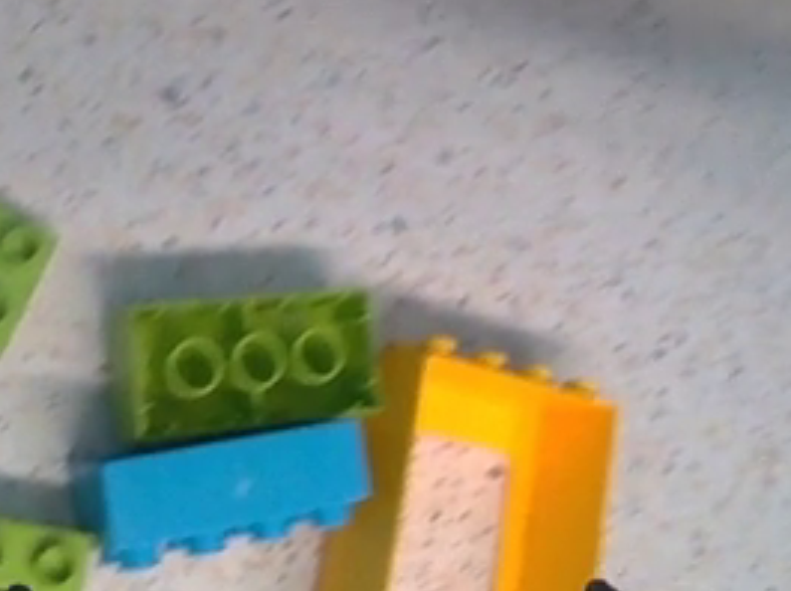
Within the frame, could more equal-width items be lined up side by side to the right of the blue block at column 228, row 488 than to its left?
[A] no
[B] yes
B
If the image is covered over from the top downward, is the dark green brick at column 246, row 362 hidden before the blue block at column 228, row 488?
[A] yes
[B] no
A
